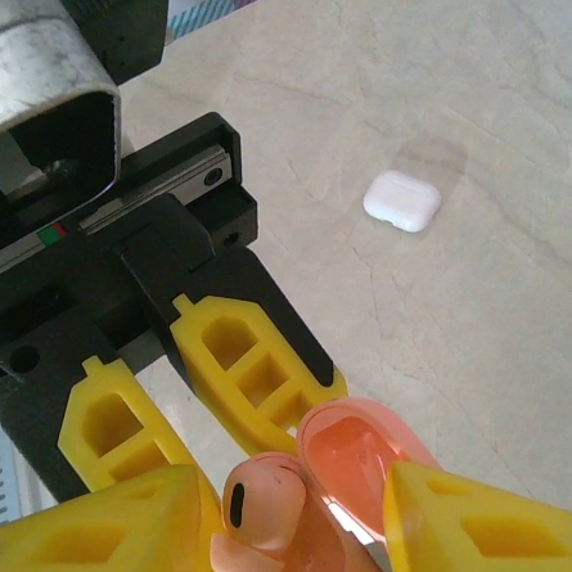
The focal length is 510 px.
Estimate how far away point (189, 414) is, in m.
0.410
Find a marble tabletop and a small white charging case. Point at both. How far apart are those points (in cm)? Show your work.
Marble tabletop: pixel (548, 183), depth ≈ 41.3 cm
Small white charging case: pixel (400, 199), depth ≈ 41.6 cm
Gap across the image ≈ 12.2 cm
Depth gap = 41.6 − 41.3 = 0.3 cm
Straight-line distance = √(gap across the image² + depth gap²) = √(12.2² + 0.3²) = 12.2 cm
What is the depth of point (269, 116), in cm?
50.5
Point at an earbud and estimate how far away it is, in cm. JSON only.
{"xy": [266, 505], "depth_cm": 8.9}
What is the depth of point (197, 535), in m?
0.090
